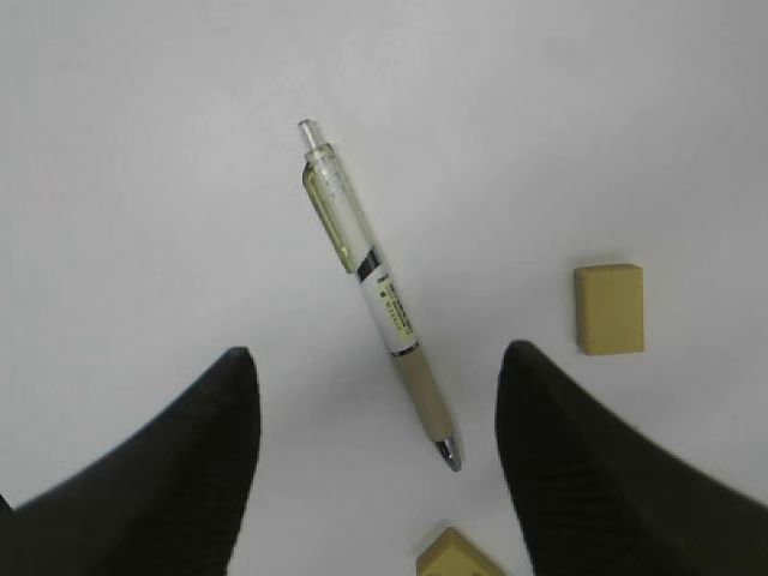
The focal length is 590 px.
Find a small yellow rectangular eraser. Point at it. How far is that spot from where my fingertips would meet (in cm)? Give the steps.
Where the fingertips would meet: at (380, 389), depth ≈ 12.1 cm
Small yellow rectangular eraser: at (609, 291), depth ≈ 21.1 cm
Forward = object depth - fingertip depth = 21.1 - 12.1 = 9.0 cm
Right of the fingertips ≈ 8.0 cm
Down from the fingertips ≈ -1.7 cm
Straight-line distance = sqrt(forward^2 + right^2 + down^2) = sqrt(9.0^2 + 8.0^2 + (-1.7)^2) = 12.2 cm
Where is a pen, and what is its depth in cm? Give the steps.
Location: (327, 183)
Edges: (299, 125), (459, 468)
Size in the image = sqrt((459 - 299)^2 + (468 - 125)^2) = 378 px
Physical size ≈ 14.5 cm
Distance = focal length * physical size / size in the image = 590 * 14.5 / 378 = 22.6 cm
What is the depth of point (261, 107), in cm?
21.4
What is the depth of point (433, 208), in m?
0.217
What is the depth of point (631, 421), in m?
0.228
